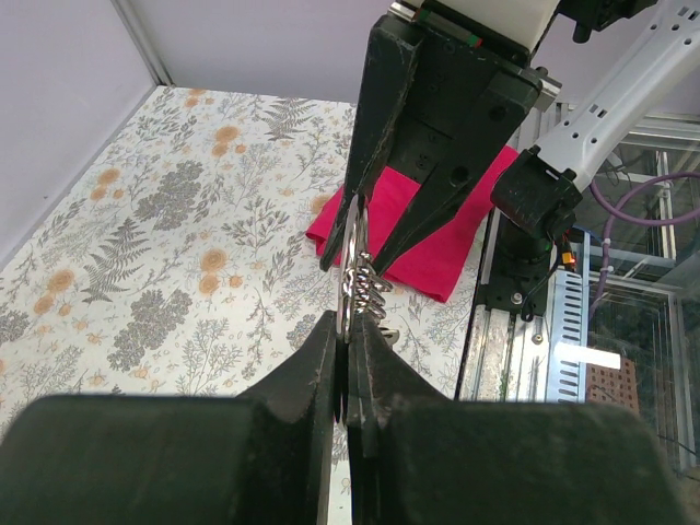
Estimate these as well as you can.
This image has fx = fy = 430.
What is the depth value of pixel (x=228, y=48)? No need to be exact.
821 millimeters
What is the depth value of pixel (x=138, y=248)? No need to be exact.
649 millimeters
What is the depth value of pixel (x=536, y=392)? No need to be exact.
468 millimeters
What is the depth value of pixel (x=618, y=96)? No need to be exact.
409 millimeters
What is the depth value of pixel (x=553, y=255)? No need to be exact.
559 millimeters
